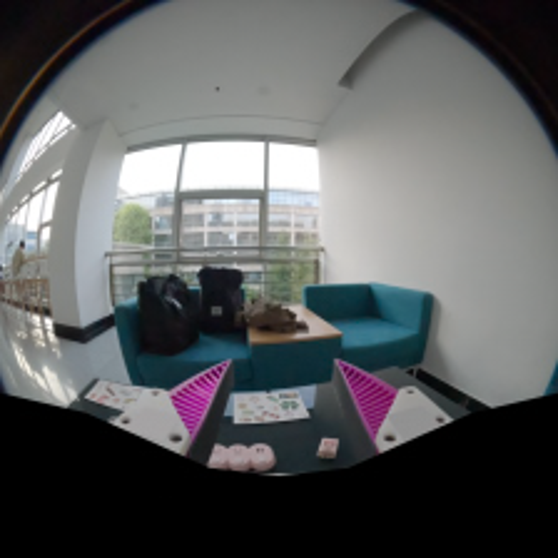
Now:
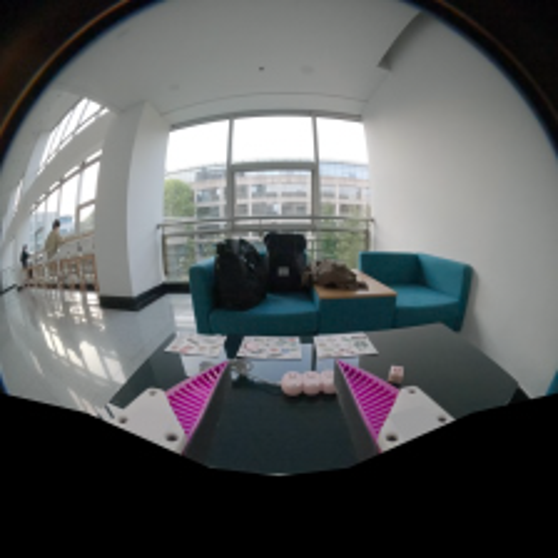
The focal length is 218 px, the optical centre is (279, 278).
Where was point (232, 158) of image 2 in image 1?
[181, 185]
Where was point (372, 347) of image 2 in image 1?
[304, 408]
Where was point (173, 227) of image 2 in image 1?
[121, 256]
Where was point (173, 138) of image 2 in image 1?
[127, 161]
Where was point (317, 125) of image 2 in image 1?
[269, 151]
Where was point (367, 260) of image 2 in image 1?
[312, 294]
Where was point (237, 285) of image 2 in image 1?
[161, 328]
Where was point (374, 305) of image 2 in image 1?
[316, 348]
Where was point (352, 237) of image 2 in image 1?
[302, 268]
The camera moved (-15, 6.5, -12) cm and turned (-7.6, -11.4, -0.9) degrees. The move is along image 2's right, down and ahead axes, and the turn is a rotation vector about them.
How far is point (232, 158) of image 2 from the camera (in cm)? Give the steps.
Match in image 1: (181, 185)
Lens distortion: too large to triangulate
Depth ≈ 303.0 cm
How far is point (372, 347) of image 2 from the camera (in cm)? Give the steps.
Match in image 1: (304, 408)
Lens distortion: too large to triangulate
Depth ≈ 69.6 cm
